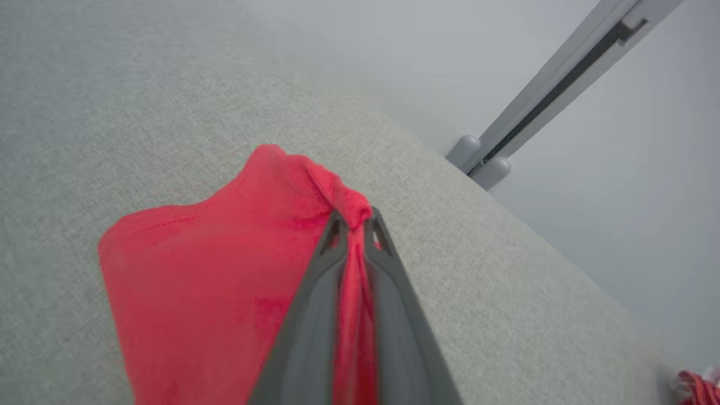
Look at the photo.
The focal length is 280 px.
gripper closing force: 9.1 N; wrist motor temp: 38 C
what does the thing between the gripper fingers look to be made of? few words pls Soft fabric
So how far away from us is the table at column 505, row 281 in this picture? Depth: 21.2 centimetres.
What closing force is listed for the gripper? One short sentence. The gripper's closing force is listed as 9.1 N.
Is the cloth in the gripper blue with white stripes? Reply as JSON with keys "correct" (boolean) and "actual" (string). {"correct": false, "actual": "the cloth is plain red, with no white stripes"}
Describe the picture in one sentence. A grey two-fingered gripper pinches a piece of red cloth over a speckled greyish surface, with white panels and a metal frame behind it.
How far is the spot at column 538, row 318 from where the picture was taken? The camera is 20.3 centimetres from the spot at column 538, row 318.
